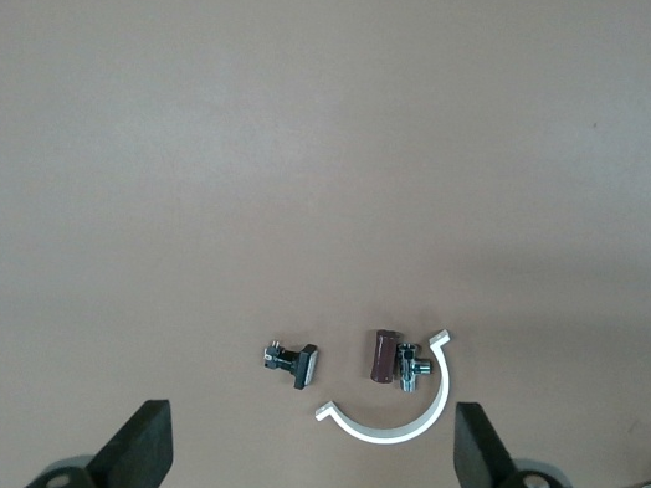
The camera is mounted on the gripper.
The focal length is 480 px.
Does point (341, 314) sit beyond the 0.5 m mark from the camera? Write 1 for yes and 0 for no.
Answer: 1
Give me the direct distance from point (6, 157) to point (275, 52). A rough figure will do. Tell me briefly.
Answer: My estimate is 0.38 m.
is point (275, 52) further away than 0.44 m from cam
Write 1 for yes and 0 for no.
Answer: 1
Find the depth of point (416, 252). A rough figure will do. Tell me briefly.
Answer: I'd say 0.60 m.
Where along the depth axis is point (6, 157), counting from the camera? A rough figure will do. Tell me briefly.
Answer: About 0.64 m from the camera.
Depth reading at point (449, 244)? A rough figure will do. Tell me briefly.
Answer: 0.59 m.
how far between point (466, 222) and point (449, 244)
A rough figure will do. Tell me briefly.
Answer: Straight line: 0.03 m.
